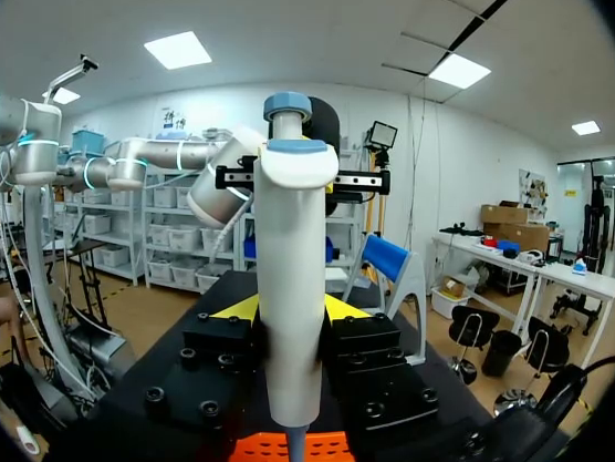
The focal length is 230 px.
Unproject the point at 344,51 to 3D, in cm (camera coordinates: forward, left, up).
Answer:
(180.6, -40.4, 176.8)

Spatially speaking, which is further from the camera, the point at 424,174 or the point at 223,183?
the point at 424,174

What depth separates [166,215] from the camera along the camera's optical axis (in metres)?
2.58

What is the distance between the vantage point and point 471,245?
1.91 m

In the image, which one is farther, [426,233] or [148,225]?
[426,233]

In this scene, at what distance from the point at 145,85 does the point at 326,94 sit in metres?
2.53

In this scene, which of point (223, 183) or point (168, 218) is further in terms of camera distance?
point (168, 218)

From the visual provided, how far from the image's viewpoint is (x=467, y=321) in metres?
1.01

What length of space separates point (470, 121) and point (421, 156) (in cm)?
123.6

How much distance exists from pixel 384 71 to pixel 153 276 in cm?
356.0

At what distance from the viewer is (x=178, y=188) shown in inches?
85.84

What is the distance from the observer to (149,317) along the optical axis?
1683mm

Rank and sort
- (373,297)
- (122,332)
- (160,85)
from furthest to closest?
(160,85) > (122,332) > (373,297)

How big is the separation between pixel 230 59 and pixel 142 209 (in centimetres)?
195.5

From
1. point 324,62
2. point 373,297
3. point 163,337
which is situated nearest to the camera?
point 163,337

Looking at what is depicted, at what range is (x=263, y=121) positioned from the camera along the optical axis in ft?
8.45

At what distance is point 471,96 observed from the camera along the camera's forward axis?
2.19 metres

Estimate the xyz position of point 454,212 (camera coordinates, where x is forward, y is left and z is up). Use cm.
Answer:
(280.9, -206.4, 21.9)

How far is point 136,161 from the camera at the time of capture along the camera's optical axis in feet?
1.99

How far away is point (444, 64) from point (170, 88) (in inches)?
136.42

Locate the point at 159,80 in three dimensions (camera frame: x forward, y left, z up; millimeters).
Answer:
(2118, 1919, 1936)

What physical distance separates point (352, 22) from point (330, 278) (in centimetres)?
197.2

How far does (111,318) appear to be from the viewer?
143.5 cm
